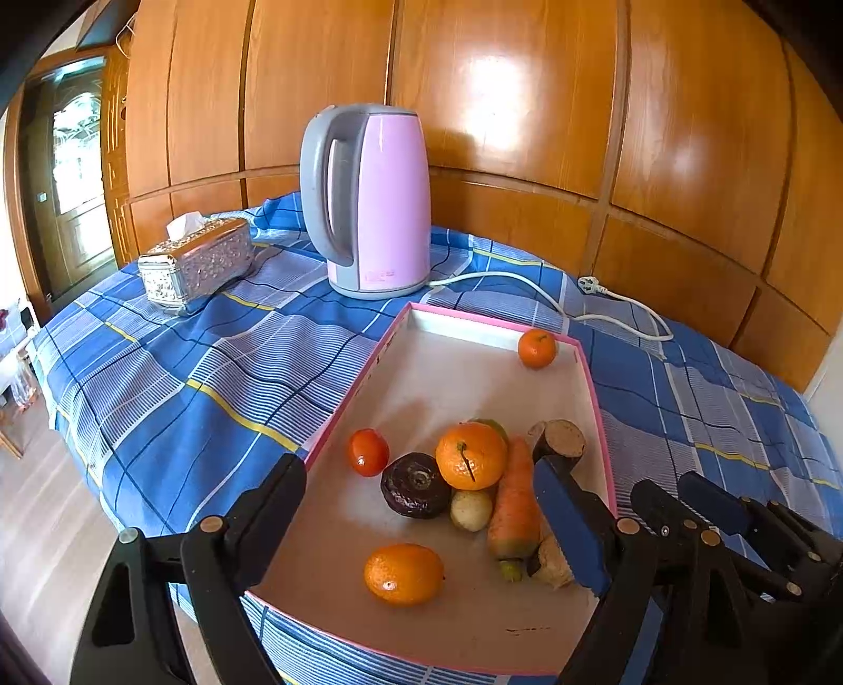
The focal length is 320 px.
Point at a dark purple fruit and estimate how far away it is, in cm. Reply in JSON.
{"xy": [416, 485], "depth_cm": 17.4}
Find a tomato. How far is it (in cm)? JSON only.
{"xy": [369, 451], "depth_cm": 18.9}
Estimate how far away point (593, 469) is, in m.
0.198
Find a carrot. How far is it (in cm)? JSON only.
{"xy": [513, 500], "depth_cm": 16.4}
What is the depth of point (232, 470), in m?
0.189
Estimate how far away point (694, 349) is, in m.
0.385
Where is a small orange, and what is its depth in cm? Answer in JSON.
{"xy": [537, 348], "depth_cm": 28.7}
